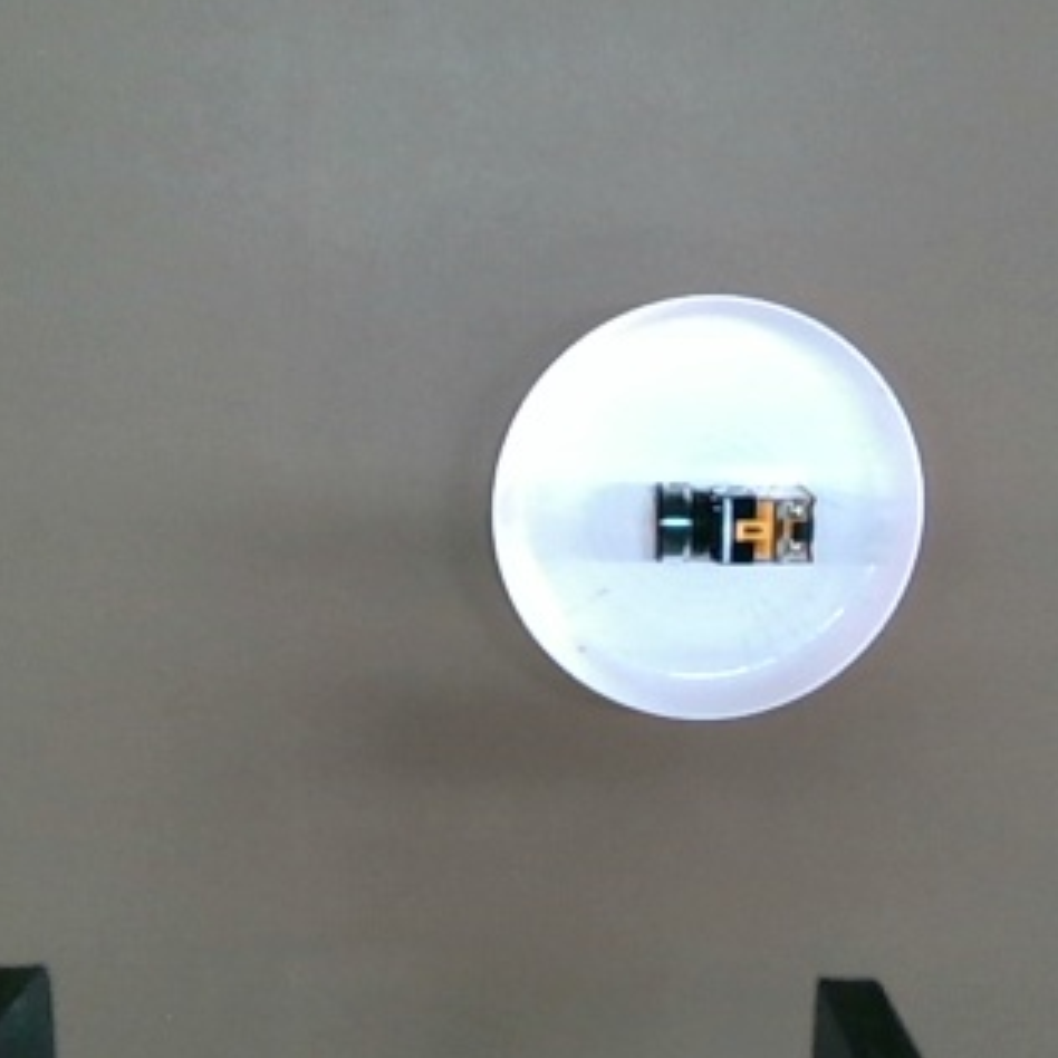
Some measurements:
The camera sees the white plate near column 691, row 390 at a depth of 56.3 centimeters.
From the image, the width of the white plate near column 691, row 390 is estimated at 18.5 centimeters.
